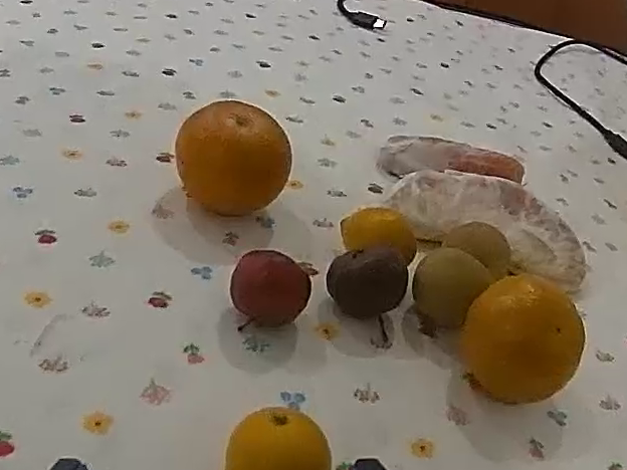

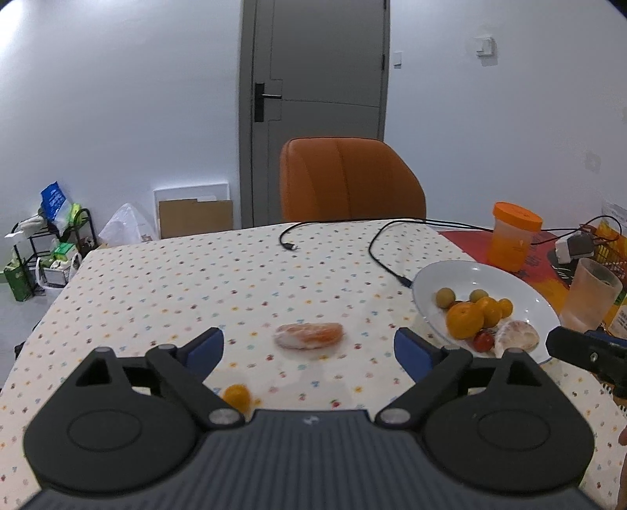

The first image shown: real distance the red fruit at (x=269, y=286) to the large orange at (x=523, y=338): 7.7 cm
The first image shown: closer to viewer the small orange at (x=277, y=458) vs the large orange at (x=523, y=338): The small orange
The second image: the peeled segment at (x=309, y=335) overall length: 7.1 cm
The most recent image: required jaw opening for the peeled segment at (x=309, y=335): 2.7 cm
